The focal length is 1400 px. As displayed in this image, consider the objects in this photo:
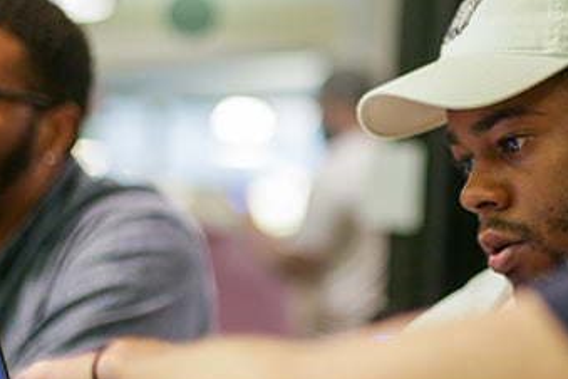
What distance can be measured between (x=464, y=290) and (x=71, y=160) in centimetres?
88

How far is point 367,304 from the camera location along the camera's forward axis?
4945 millimetres

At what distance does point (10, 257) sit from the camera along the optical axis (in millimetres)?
2235

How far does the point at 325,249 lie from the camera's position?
503 centimetres

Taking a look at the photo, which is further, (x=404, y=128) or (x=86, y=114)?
(x=86, y=114)

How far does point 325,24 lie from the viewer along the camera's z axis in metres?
9.79

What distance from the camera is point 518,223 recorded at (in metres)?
1.62

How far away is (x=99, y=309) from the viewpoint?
6.75 feet

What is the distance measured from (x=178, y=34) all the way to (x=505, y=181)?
851 cm

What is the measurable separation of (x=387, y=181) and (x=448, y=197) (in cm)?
18

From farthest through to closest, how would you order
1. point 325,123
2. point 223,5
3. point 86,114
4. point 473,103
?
point 223,5
point 325,123
point 86,114
point 473,103

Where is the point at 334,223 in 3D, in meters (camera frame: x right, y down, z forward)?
(0.18, 0.12, 5.03)

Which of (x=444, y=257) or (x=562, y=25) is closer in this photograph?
(x=562, y=25)

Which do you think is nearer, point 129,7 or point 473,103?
point 473,103

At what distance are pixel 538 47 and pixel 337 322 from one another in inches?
137

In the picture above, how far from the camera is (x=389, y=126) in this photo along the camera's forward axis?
1764 millimetres

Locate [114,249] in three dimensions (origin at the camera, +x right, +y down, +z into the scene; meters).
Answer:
(-0.25, 0.09, 2.13)

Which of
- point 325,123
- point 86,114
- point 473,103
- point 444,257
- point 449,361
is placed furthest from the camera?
point 325,123

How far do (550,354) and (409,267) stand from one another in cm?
278

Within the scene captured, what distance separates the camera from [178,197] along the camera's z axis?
9.62 meters

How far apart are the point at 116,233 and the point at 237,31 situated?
7829 millimetres

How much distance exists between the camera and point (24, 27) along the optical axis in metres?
2.39

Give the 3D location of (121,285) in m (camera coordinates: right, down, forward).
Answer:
(-0.24, 0.14, 2.09)
